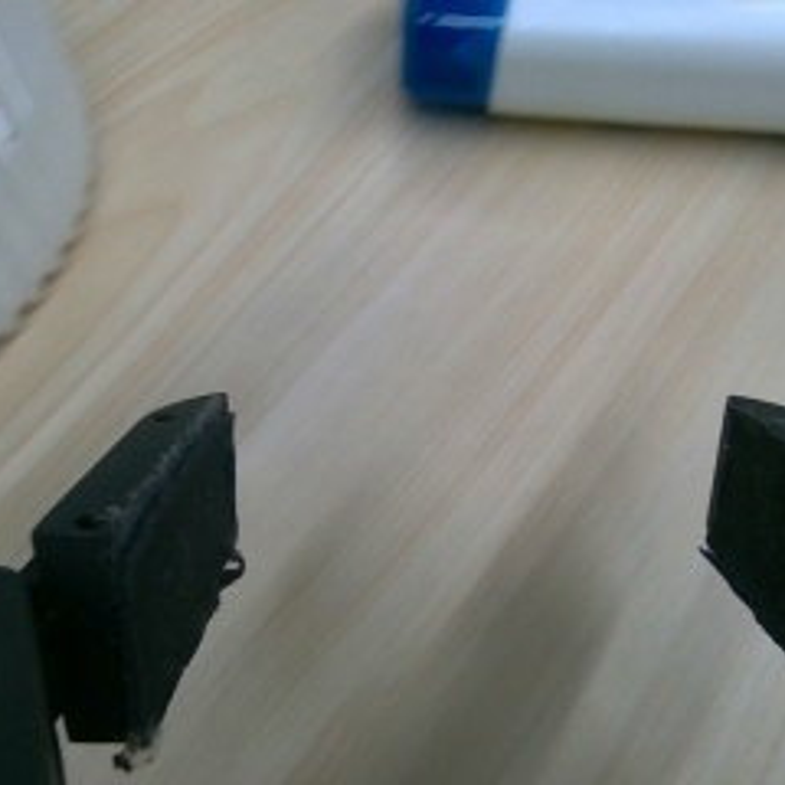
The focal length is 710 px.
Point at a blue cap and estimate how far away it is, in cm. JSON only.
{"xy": [443, 67], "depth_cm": 15.2}
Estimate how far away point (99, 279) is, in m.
0.149
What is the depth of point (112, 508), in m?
0.067
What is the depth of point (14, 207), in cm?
12.4
